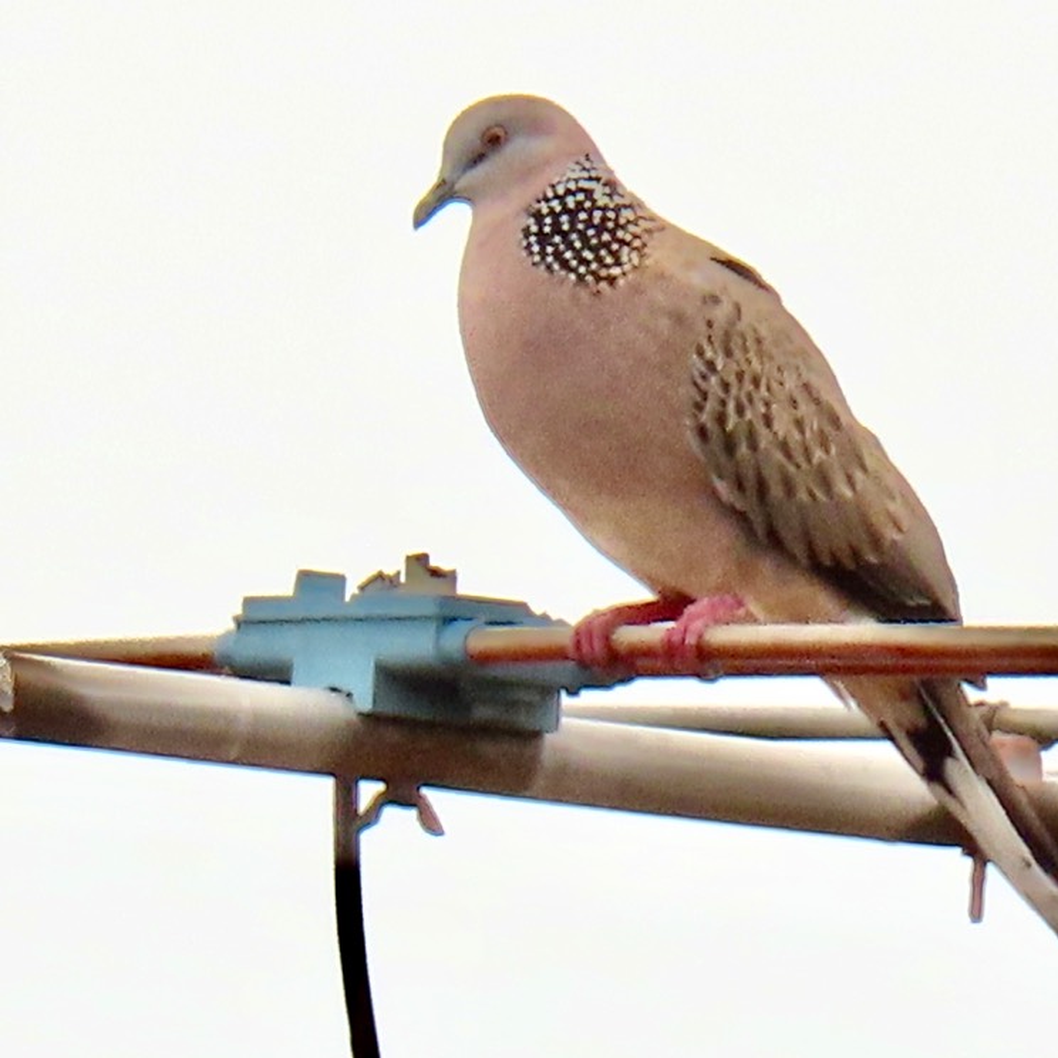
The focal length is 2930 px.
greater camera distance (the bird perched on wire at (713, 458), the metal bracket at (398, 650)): the bird perched on wire
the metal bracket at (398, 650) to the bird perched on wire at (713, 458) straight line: 15.7 centimeters
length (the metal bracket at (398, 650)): 9.3 centimeters
